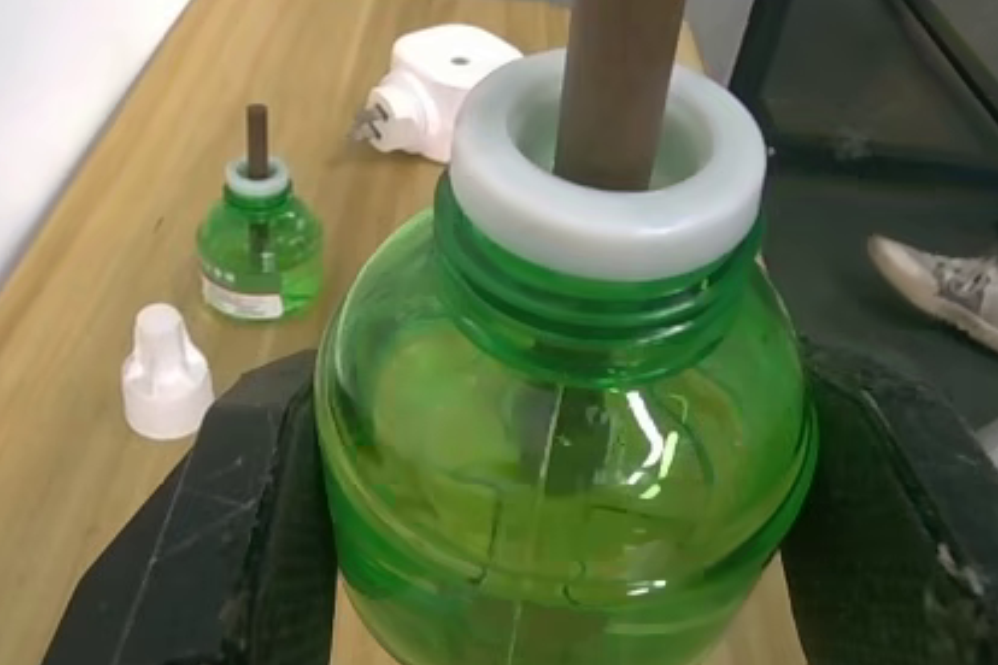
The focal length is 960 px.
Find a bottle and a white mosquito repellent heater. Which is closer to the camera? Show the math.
Bottle: at (562, 437), depth ≈ 6.9 cm
White mosquito repellent heater: at (435, 85), depth ≈ 41.4 cm
Depths: 6.9 < 41.4
Closer to the camera: bottle
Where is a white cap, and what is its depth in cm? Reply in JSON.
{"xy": [167, 374], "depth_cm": 28.6}
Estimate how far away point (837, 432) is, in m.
0.076
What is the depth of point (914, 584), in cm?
6.4
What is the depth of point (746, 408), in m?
0.073
